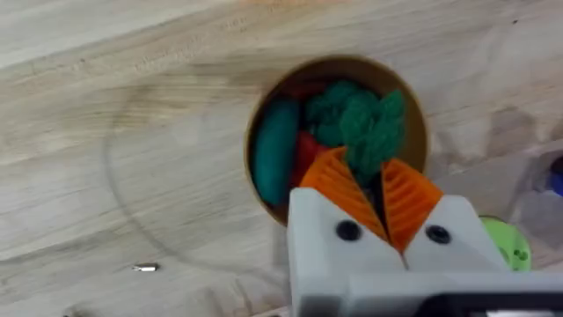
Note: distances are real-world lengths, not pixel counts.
Question: Please determine how far apart the spot at pixel [92, 20] and the spot at pixel [196, 161] are. Tell me briefly.
Answer: Best guess: 7 inches.

Question: Which of the spot at pixel [295, 20] and the spot at pixel [266, 142] is at the greater distance from the camera? Tell me briefly.
Answer: That's the spot at pixel [295, 20].

Question: i need the depth for the spot at pixel [196, 161]
Tell me briefly.
Answer: About 13 inches from the camera.

Question: Guess how far the spot at pixel [215, 133] is from the lens. Tell me briefly.
Answer: Roughly 13 inches from the viewpoint.

Question: depth from camera for the spot at pixel [92, 20]
Tell me briefly.
Answer: Around 13 inches.

